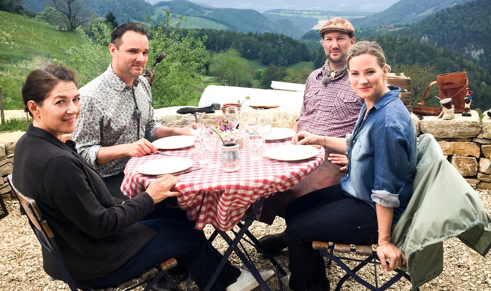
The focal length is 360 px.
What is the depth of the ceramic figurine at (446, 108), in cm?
438.7
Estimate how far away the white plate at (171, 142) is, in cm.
254.1
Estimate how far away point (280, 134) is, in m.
2.691
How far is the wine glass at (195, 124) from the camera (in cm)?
247.3
